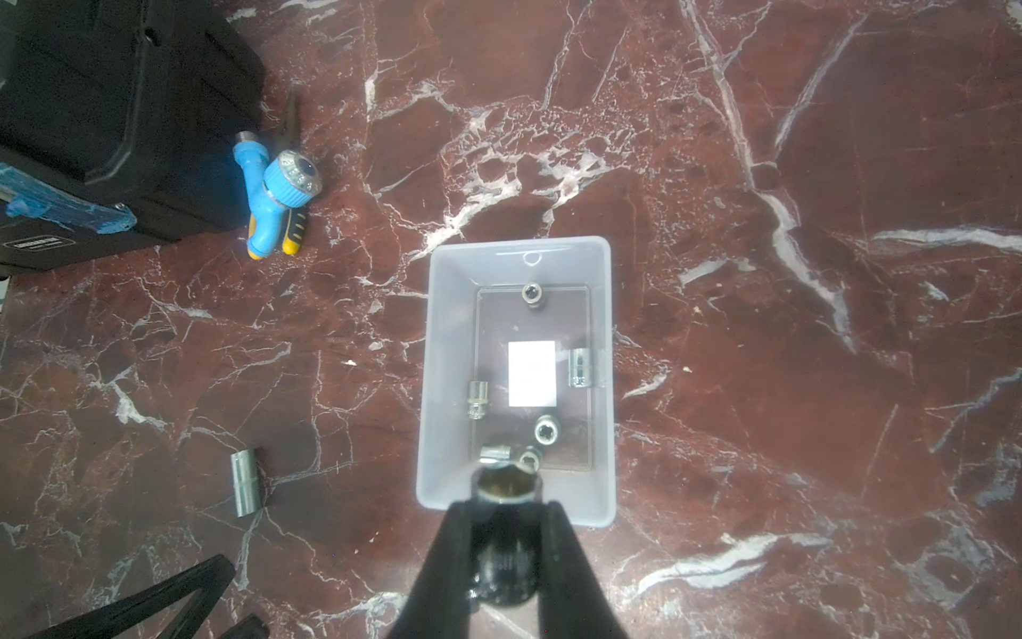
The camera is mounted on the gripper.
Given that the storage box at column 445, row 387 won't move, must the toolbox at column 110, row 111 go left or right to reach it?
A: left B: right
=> B
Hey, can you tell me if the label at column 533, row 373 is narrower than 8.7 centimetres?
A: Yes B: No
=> A
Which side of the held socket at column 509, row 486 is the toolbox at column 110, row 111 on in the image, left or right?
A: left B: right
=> A
